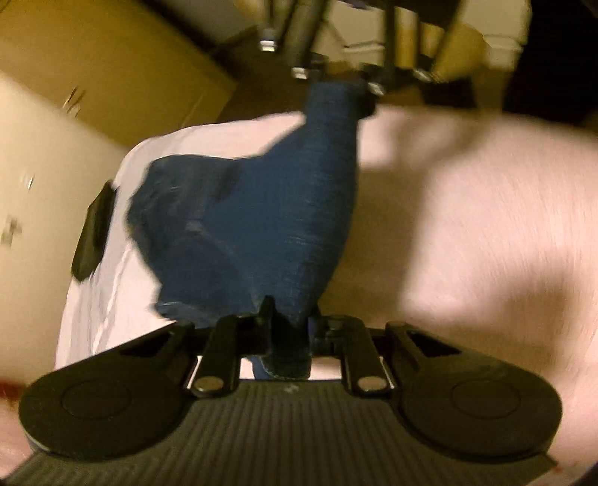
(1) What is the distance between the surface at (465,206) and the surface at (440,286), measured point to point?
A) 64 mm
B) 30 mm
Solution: A
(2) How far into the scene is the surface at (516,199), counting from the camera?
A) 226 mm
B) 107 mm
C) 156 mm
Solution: C
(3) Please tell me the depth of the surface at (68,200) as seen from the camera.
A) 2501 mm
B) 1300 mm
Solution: B
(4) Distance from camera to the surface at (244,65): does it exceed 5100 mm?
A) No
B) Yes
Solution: A
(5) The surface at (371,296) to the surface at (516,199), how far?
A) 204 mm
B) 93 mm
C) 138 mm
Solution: C
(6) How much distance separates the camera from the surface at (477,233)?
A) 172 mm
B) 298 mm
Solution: A
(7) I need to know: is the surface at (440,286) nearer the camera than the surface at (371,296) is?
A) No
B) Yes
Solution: B
